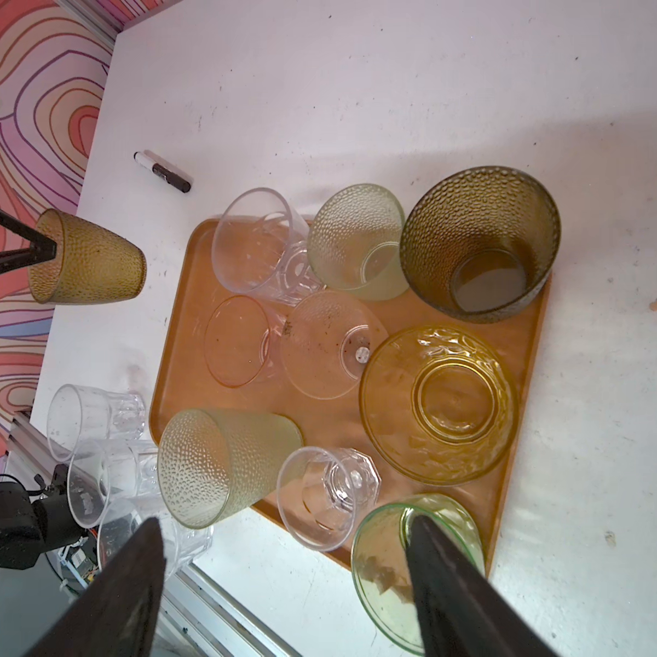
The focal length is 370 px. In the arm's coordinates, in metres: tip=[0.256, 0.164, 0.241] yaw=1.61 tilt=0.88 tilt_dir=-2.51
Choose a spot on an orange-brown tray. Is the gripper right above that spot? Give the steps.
Orange-brown tray: pixel (186, 386)
Spot straight below the gripper: (416, 471)
Offset right in the picture: about -0.288 m
Offset up in the picture: about 0.064 m
Picture right, in the arm's axes = (cos(yaw), sin(yaw)) = (cos(1.61), sin(1.61)) = (-0.039, 0.999)
Picture up, in the arm's axes = (-sin(yaw), cos(yaw)) = (-0.999, -0.039)
Move = offset right * picture right + offset up * picture up = -0.288 * (-0.039, 0.999) + 0.064 * (-0.999, -0.039) = (-0.053, -0.290) m
New position = tip + move = (0.256, 0.164) + (-0.053, -0.290) = (0.203, -0.126) m
Distance to move = sqrt((-0.053)^2 + (-0.290)^2) = 0.295 m
Lined up (within 0.02 m)? 0.295 >= 0.02, so no
